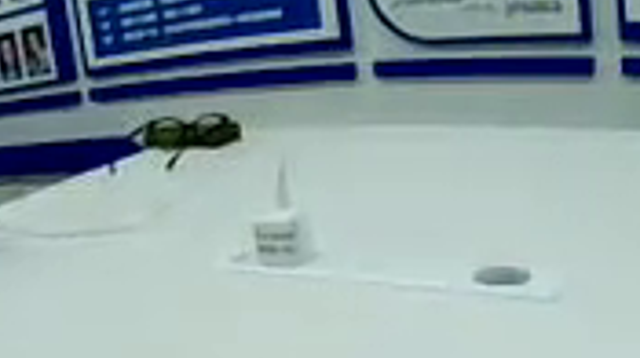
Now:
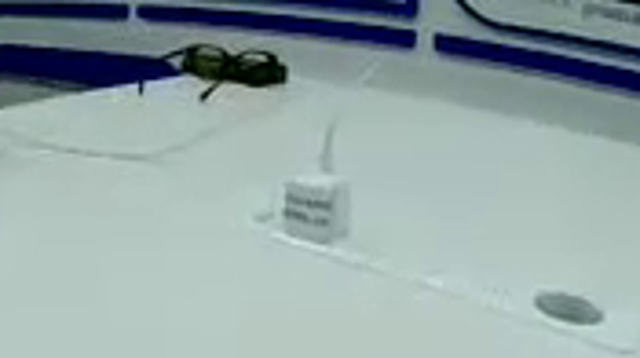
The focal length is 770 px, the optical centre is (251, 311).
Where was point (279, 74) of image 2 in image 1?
[233, 132]
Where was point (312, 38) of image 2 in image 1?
[260, 89]
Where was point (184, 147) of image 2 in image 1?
[159, 212]
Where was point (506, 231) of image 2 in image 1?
[447, 226]
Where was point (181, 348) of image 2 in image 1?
out of view
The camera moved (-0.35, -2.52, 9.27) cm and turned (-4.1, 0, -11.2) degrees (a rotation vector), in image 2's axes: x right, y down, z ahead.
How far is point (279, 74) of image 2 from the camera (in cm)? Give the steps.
Same point in image 1: (233, 132)
Lens distortion: too large to triangulate
Depth by eye ≈ 106.5 cm
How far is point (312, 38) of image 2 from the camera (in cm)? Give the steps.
Same point in image 1: (260, 89)
Lens distortion: too large to triangulate
Depth by eye ≈ 244.6 cm
